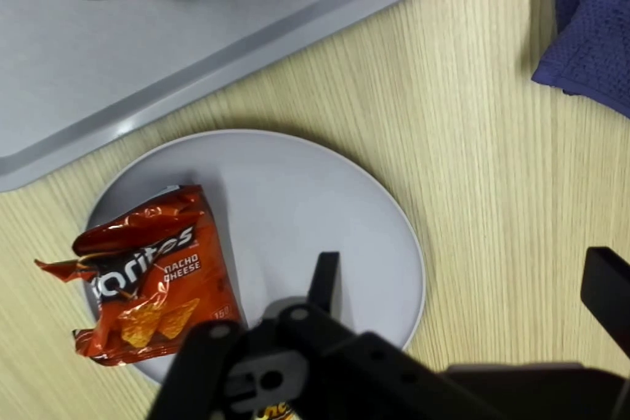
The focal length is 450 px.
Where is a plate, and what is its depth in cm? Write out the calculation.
Location: (298, 202)
Edge pixels: (149, 152), (421, 315)
Size in pixels = √((421 - 149)² + (315 - 152)²) = 317 px
True size ≈ 23.9 cm
Distance from the camera = focal length · true size / size in pixels = 450 · 23.9 / 317 = 33.9 cm
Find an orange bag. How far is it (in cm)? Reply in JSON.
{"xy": [150, 265], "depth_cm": 29.5}
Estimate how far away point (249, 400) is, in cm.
10.2
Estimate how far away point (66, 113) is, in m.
0.30
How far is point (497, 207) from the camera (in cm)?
35.3
